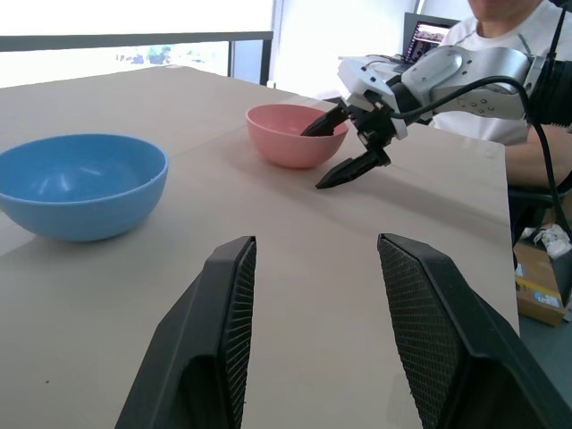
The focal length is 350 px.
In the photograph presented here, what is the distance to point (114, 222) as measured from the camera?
0.885ft

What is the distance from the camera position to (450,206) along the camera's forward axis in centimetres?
41.7

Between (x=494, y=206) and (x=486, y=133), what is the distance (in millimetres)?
495

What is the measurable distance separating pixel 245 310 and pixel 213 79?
86.1cm

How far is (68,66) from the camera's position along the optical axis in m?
0.93

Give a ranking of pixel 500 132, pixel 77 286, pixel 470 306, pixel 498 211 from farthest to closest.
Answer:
pixel 500 132 → pixel 498 211 → pixel 77 286 → pixel 470 306

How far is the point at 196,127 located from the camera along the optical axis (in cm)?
54.7

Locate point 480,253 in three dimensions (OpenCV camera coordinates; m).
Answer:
(0.192, 0.037, 0.345)

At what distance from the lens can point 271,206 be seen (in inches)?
14.61

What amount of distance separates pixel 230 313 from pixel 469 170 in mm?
551

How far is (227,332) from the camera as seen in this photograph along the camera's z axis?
0.204 feet

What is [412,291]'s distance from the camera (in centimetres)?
7.7

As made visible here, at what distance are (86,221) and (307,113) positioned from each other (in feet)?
1.16

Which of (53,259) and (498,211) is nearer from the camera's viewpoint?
(53,259)

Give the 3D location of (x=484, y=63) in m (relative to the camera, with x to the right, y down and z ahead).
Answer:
(0.196, -0.152, 0.343)

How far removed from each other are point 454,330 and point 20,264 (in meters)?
0.31

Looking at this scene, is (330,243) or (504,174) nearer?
(330,243)

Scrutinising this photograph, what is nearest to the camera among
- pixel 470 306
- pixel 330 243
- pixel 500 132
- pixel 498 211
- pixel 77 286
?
pixel 470 306

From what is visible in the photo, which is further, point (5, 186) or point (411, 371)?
point (5, 186)

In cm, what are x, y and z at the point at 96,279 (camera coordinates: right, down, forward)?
(-14.3, 4.7, 26.1)

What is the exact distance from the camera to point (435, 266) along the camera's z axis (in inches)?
2.89

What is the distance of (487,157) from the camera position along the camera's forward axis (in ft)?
1.95

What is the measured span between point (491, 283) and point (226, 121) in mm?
445
